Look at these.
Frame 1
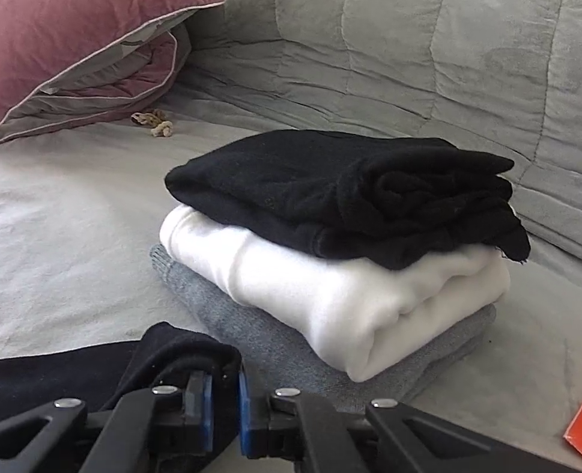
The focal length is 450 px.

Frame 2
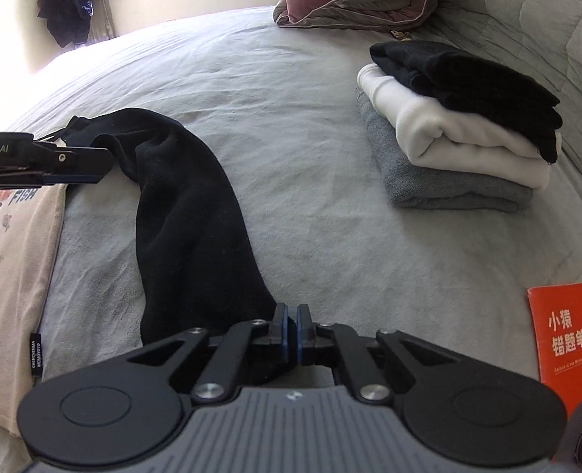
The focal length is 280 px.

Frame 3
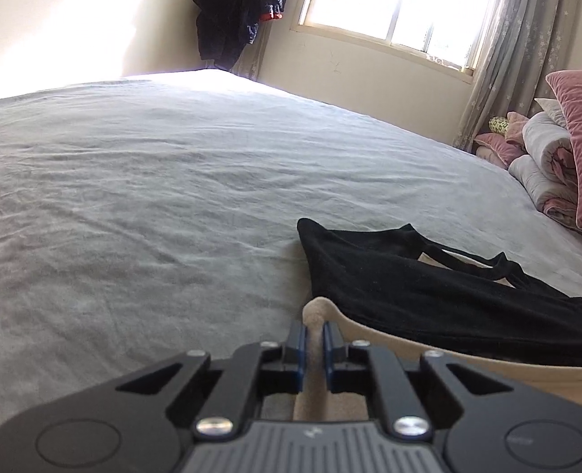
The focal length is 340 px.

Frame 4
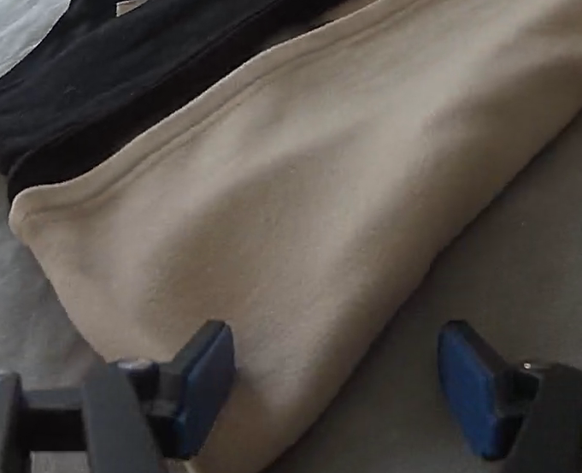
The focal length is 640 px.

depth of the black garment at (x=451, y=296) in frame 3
approximately 266 millimeters

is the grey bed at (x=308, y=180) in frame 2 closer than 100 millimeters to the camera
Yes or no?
no

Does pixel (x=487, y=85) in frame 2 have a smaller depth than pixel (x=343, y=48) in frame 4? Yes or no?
yes

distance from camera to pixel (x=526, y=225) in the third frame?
approximately 598 millimeters

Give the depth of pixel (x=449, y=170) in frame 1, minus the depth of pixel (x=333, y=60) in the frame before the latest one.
-2067 millimeters

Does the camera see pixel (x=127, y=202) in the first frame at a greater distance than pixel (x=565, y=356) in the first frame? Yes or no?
yes

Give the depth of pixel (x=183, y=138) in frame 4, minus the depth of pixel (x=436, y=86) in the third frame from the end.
57 millimeters

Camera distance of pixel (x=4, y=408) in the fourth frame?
approximately 86 millimeters

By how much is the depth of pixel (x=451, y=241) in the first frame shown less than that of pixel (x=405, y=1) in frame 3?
1805 millimeters

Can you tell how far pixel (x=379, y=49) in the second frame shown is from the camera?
approximately 248 millimeters

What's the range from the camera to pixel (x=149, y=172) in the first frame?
approximately 501 millimeters

